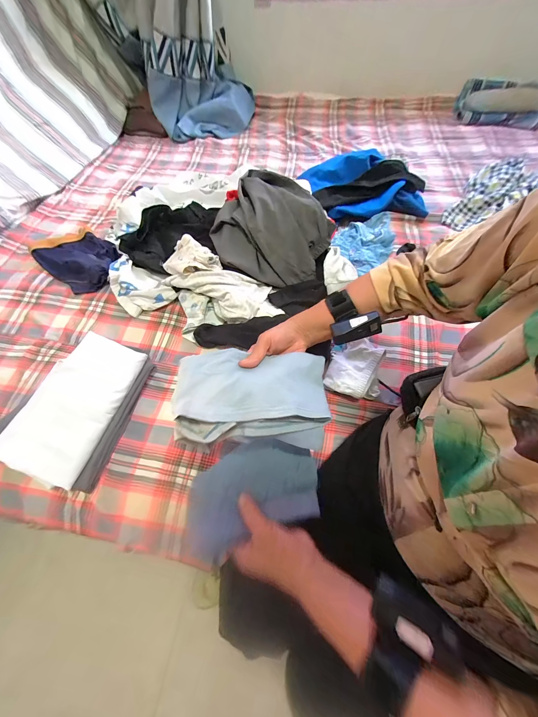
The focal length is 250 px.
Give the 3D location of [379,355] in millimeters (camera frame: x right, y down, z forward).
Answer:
(226, -6, 505)

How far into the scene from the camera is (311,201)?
0.560 meters

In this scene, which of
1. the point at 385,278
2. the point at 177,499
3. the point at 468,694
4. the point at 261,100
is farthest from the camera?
the point at 261,100

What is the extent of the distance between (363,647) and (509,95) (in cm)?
175.5

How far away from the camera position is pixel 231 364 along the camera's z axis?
35.7 centimetres

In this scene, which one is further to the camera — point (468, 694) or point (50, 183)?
point (50, 183)

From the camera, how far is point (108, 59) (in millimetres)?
1049

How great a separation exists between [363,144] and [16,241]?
1.267m

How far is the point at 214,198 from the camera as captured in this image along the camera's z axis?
800 millimetres

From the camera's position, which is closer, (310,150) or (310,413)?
(310,413)

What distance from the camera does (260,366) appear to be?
35.9 centimetres

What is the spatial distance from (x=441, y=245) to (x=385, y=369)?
0.281 metres

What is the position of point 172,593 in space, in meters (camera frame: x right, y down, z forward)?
(-0.328, 0.795, 0.834)

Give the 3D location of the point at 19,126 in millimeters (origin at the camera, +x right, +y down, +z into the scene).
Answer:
(-792, -738, 784)

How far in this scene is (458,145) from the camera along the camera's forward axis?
939 mm

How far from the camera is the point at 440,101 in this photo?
1120mm

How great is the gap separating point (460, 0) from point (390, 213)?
1078mm

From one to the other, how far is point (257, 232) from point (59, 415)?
554mm

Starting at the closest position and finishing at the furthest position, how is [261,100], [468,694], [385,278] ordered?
[468,694] < [385,278] < [261,100]

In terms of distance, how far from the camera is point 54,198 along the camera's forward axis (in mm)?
848

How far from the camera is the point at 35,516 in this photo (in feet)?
1.457

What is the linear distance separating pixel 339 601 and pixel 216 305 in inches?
21.55

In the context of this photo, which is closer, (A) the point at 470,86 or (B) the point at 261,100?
(A) the point at 470,86
